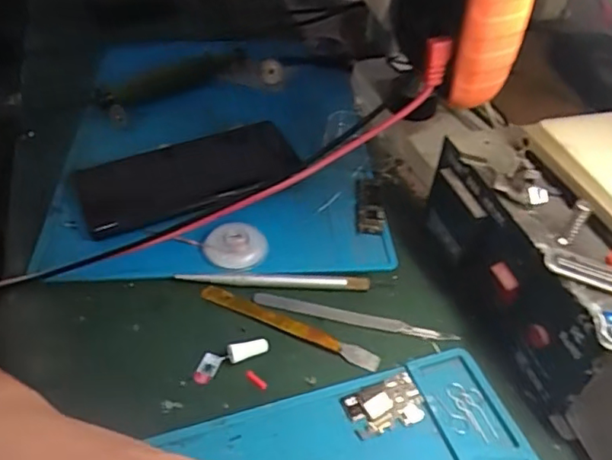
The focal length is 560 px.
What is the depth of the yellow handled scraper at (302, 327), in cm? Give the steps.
Opposite edges: (204, 289), (378, 365)
True size across the view ≈ 12.1 cm
Apparent size = √((378 − 204)² + (365 − 289)²) = 190 px
Depth = focal length × true size / apparent size = 560 × 12.1 / 190 = 35.7 cm
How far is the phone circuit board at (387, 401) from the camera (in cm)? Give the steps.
Opposite edges: (351, 422), (419, 392)
True size across the view ≈ 4.2 cm
Apparent size = √((419 − 351)² + (422 − 392)²) = 74 px
Depth = focal length × true size / apparent size = 560 × 4.2 / 74 = 31.8 cm
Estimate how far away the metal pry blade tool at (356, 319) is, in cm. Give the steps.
Opposite edges: (253, 297), (460, 339)
True size across the view ≈ 13.6 cm
Apparent size = √((460 − 253)² + (339 − 297)²) = 211 px
Depth = focal length × true size / apparent size = 560 × 13.6 / 211 = 36.1 cm
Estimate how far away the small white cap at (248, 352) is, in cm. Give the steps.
Opposite edges: (227, 354), (269, 347)
True size across the view ≈ 2.6 cm
Apparent size = √((269 − 227)² + (354 − 347)²) = 43 px
Depth = focal length × true size / apparent size = 560 × 2.6 / 43 = 33.9 cm
